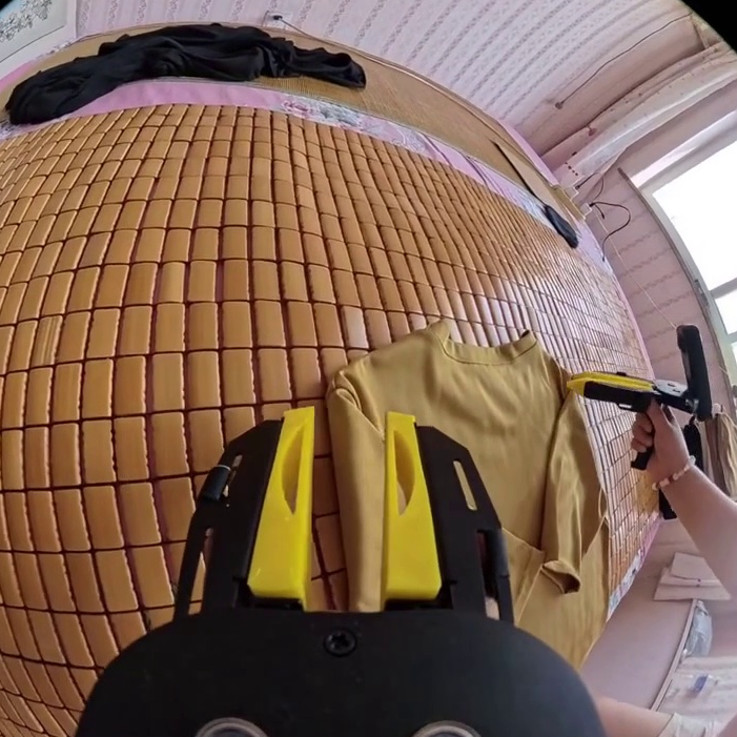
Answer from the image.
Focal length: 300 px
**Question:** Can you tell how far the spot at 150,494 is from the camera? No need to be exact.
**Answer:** ~16 cm.

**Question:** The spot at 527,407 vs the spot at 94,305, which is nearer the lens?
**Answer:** The spot at 94,305.

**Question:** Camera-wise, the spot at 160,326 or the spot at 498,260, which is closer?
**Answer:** The spot at 160,326.

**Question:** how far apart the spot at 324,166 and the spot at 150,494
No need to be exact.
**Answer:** ~46 cm.

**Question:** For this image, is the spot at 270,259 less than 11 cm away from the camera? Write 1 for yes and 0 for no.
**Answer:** 0

